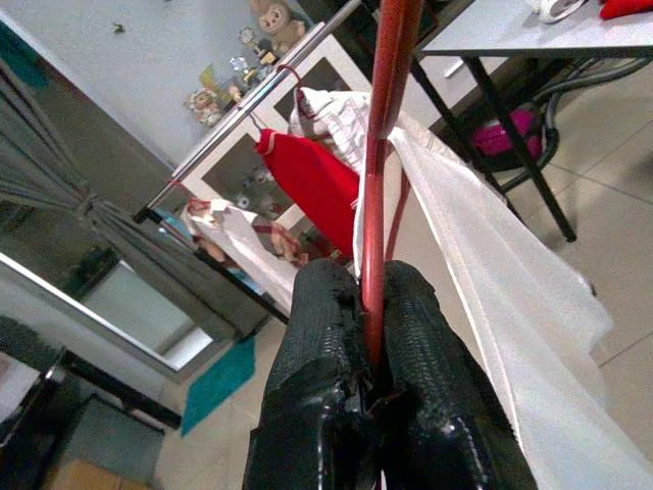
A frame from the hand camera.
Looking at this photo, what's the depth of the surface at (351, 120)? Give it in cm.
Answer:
Close to 90.9 cm.
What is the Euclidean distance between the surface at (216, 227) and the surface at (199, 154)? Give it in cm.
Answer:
About 18.7 cm, straight-line.
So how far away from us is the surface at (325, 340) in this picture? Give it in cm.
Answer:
About 6.4 cm from the camera.
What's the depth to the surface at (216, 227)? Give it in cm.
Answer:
108.0 cm.
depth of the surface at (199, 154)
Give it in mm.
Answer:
1031 mm from the camera.
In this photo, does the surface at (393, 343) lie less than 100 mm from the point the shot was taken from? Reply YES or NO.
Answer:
YES.
